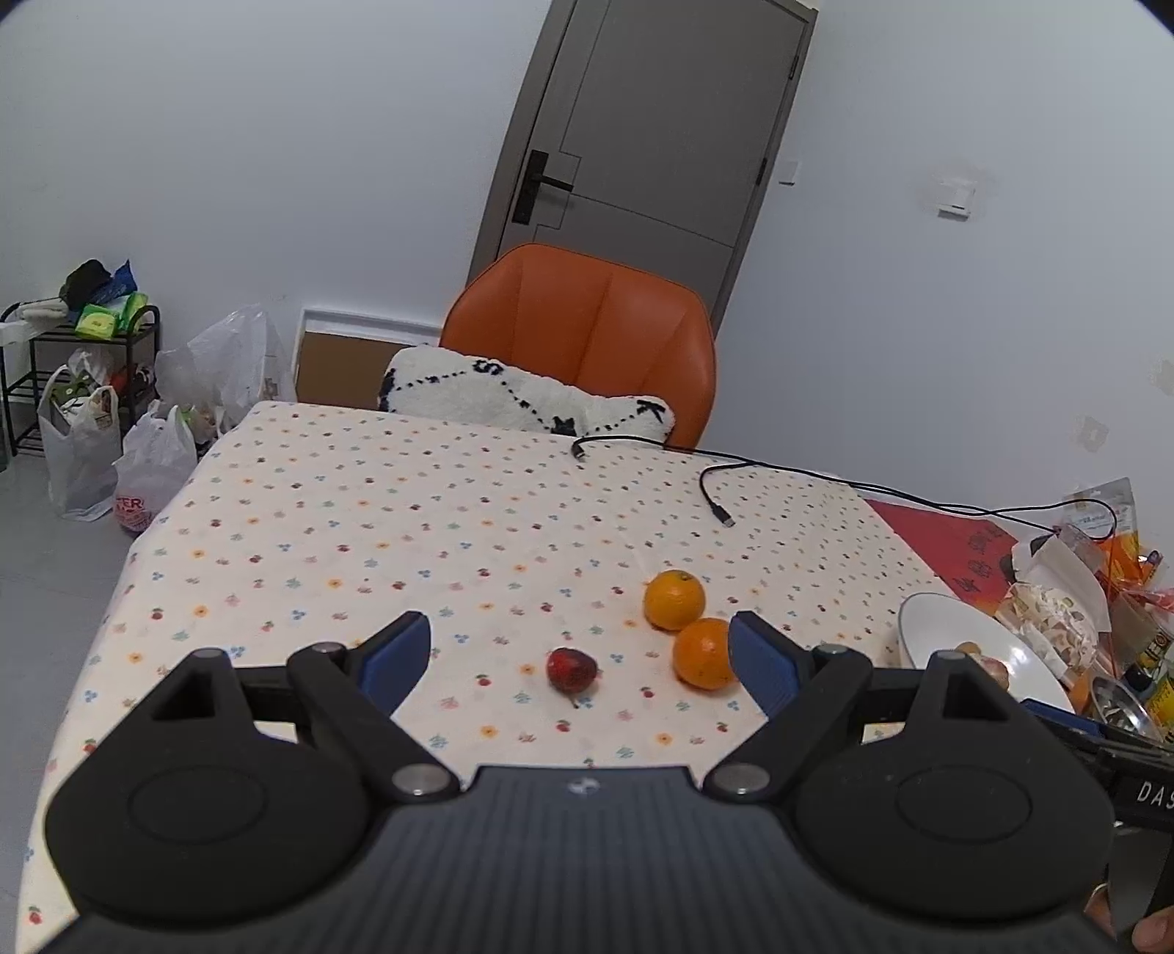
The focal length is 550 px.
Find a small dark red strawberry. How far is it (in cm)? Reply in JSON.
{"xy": [571, 670], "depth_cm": 26.2}
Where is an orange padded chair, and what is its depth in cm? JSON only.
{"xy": [587, 329], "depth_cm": 96.6}
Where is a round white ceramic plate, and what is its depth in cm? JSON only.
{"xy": [945, 624], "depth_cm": 38.9}
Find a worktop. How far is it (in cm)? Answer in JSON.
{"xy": [381, 514], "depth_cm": 36.0}
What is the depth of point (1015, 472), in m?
0.824
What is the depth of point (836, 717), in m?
0.073
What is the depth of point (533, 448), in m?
0.524
